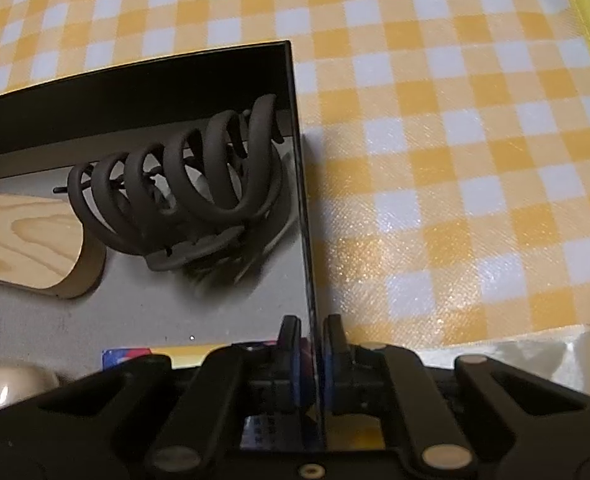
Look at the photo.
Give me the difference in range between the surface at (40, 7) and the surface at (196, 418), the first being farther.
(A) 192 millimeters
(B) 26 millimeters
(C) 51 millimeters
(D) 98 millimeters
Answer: (A)
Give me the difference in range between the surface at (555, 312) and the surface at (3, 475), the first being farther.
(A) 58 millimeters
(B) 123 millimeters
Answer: (B)
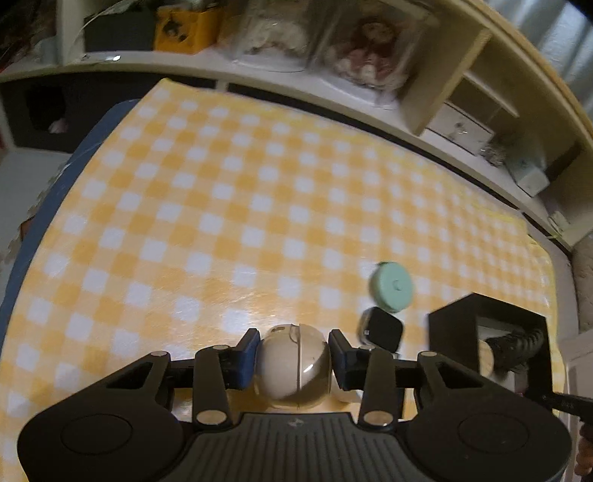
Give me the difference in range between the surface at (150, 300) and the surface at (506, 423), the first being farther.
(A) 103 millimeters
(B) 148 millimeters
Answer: (B)
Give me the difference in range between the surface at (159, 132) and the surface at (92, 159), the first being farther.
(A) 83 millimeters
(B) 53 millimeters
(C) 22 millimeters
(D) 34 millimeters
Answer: (B)
